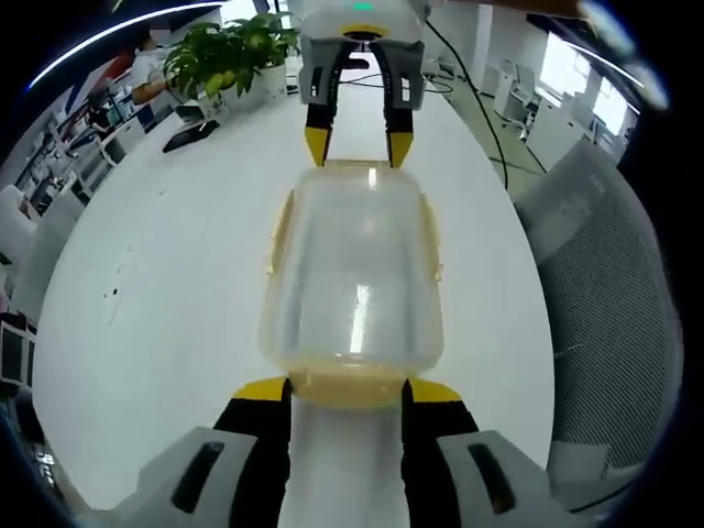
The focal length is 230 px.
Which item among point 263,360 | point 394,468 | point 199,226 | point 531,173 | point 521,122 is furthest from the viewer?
point 521,122

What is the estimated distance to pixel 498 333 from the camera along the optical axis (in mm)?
189

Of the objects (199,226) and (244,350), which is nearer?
(244,350)

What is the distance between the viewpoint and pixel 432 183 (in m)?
0.294

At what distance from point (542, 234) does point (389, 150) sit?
10.39 inches

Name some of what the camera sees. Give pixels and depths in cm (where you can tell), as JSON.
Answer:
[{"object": "lidded container", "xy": [352, 276]}, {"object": "white table", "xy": [166, 276], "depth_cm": 22.8}]

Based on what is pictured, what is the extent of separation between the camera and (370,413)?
162mm

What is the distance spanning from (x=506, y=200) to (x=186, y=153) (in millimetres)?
646

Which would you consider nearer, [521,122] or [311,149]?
[311,149]

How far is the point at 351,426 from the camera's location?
0.156m

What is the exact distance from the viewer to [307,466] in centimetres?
13.7

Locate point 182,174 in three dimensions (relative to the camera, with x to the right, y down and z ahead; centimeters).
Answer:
(-32.8, -19.1, 34.2)

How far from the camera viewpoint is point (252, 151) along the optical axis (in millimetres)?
351

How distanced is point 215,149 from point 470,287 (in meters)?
0.510

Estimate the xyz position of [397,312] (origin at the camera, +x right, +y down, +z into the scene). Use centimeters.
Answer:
(4.3, 3.6, 20.0)

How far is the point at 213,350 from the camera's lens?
187mm

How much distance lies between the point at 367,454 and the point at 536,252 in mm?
341

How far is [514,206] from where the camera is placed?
28.7 centimetres
